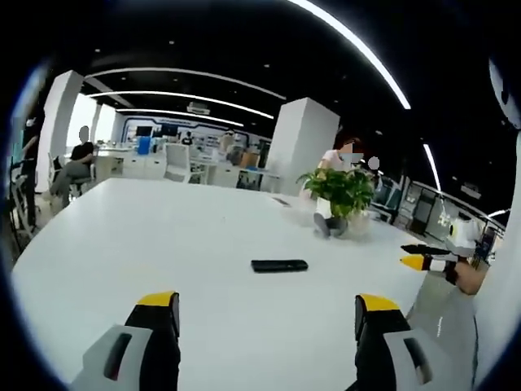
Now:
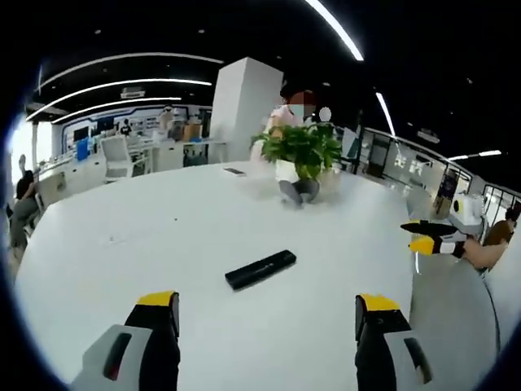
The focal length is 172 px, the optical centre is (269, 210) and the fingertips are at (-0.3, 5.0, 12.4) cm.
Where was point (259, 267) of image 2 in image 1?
[278, 264]
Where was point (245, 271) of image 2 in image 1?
[267, 263]
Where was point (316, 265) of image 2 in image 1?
[325, 275]
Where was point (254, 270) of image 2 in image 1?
[274, 265]
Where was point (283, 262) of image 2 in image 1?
[297, 267]
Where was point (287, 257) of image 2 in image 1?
[302, 264]
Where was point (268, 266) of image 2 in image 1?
[285, 266]
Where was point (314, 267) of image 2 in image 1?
[323, 276]
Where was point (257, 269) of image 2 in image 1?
[277, 265]
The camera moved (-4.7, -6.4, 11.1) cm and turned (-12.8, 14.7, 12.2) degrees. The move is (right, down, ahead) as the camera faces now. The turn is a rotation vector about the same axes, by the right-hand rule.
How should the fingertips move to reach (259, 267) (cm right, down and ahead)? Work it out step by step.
Match in image 1: (278, 264)
Lens distortion: small
Corrected for the turn = (278, 264) rotated by (12.8, -14.7, -12.2) degrees = (241, 226)
Shift in y = 226 - 267 = -41 px
Pixels from centre = 226 - 210 = 16 px
Depth = (focal length * move down - pixels from centre * move ahead) / shift = (172 * (-6.4) - 16 * 11.1) / (-41) = (-1100.8 - 177.6) / (-41) = -1278.4 / (-41) = 31.2 cm
Right of the camera ≈ -2.0 cm
Down from the camera ≈ 10.8 cm
From the fingertips = (right, down, depth) - fingertips = (-2.0, 10.8, 31.2) - (-0.3, 5.0, 12.4) = (-1.7, 5.8, 18.8) cm
Would the fingertips close on that exact spot? no
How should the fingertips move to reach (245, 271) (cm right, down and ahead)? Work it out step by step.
Match in image 1: (267, 263)
Lens distortion: small
Corrected for the turn = (267, 263) rotated by (12.8, -14.7, -12.2) degrees = (230, 228)
Shift in y = 228 - 271 = -43 px
Pixels from centre = 228 - 210 = 18 px
Depth = (focal length * move down - pixels from centre * move ahead) / shift = (172 * (-6.4) - 18 * 11.1) / (-43) = (-1100.8 - 199.8) / (-43) = -1300.6 / (-43) = 30.2 cm
Right of the camera ≈ -4.5 cm
Down from the camera ≈ 11.3 cm
From the fingertips = (right, down, depth) - fingertips = (-4.5, 11.3, 30.2) - (-0.3, 5.0, 12.4) = (-4.2, 6.3, 17.8) cm
Would the fingertips close on that exact spot? no
